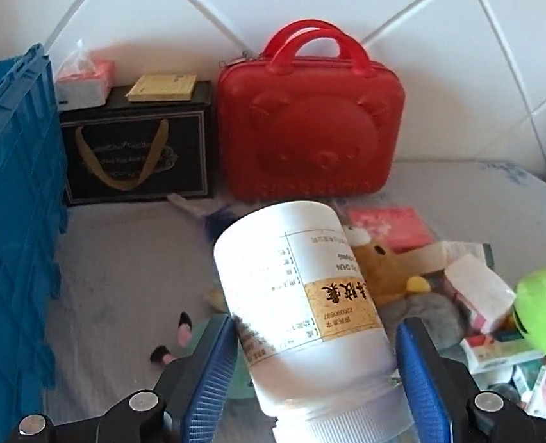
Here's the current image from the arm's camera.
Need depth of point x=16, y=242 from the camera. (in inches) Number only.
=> 12
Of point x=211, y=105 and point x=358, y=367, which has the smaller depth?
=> point x=358, y=367
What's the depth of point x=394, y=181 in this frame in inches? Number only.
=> 30
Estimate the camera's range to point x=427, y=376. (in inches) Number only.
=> 3
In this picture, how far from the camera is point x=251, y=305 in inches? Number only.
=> 4
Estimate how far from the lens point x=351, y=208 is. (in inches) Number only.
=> 27
